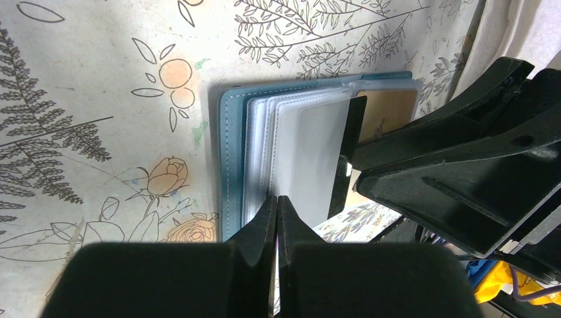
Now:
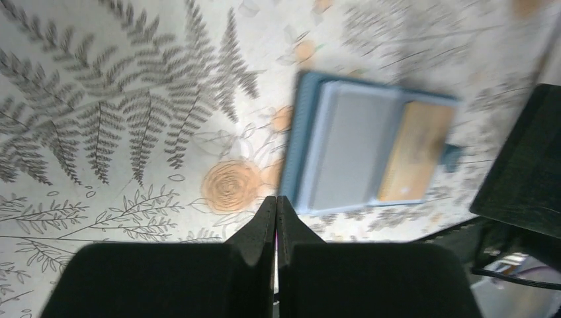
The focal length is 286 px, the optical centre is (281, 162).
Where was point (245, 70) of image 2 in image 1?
[71, 123]
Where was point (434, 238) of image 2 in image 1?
[381, 238]
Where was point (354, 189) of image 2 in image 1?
hidden
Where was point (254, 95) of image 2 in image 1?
[101, 156]
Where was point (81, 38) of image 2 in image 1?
out of view
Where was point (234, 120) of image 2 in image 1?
[75, 203]
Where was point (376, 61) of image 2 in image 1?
[292, 68]
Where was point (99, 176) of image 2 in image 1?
out of view
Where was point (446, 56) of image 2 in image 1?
[376, 49]
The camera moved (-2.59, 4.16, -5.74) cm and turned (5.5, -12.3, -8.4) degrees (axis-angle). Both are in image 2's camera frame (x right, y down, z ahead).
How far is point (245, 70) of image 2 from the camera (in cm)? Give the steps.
Match in image 1: (71, 123)
Lens distortion: small
With the camera's turn undone = (71, 123) rotated by (-5.5, 12.3, 8.4) degrees = (160, 131)
Parallax in x = 160 - 245 = -85 px
Pixels from centre = 160 - 281 = -121 px
Depth = (focal length × move right - pixels from centre × move ahead) / parallax = (286 × (-2.59) - (-121) × (-5.74)) / (-85) = (-740.74 - 694.54) / (-85) = -1435.28 / (-85) = 16.9 cm
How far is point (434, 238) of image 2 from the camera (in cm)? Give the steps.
Match in image 1: (381, 238)
Lens distortion: small
With the camera's turn undone = (381, 238) rotated by (-5.5, 12.3, 8.4) degrees = (445, 299)
Parallax in y = 299 - 238 = 61 px
Pixels from centre = 299 - 162 = 137 px
Depth = (focal length × move down - pixels from centre × move ahead) / parallax = (286 × 4.16 - 137 × (-5.74)) / 61 = (1189.76 - (-786.38)) / 61 = 1976.14 / 61 = 32.4 cm
